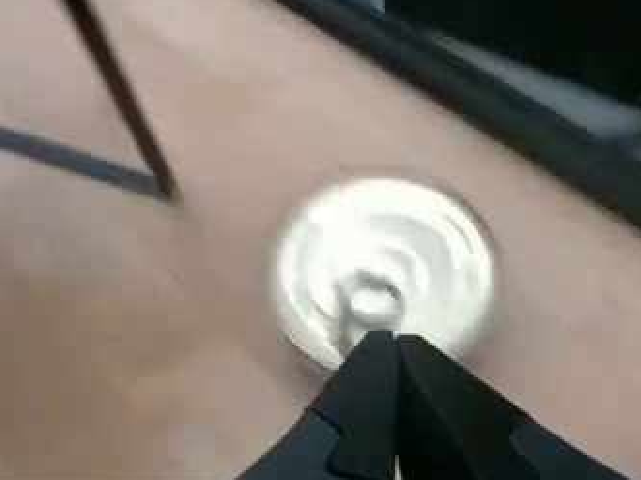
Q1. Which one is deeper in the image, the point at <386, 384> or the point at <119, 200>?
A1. The point at <119, 200> is farther.

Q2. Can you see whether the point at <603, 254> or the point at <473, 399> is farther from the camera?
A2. The point at <603, 254>, it's more distant.

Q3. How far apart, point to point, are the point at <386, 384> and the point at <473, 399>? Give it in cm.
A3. Straight line: 1.1 cm.

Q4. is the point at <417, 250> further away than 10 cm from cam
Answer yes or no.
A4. Yes

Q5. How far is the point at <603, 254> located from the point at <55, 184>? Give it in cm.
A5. roughly 25.8 cm

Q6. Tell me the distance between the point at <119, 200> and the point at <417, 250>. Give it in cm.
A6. Somewhere around 15.3 cm.

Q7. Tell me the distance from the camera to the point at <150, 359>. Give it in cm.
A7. Its depth is about 25.6 cm.

